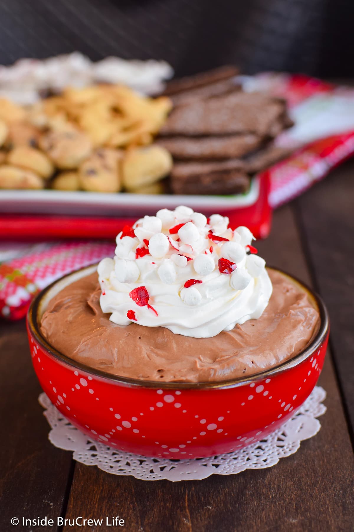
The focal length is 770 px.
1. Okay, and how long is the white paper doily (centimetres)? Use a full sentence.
The longest side of the white paper doily is approximately 11.4 cm.
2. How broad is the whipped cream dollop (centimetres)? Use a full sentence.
The whipped cream dollop is approximately 7.3 cm in width.
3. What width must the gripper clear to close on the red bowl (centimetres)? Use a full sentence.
The physical width of the red bowl comes out to 10.3 cm.
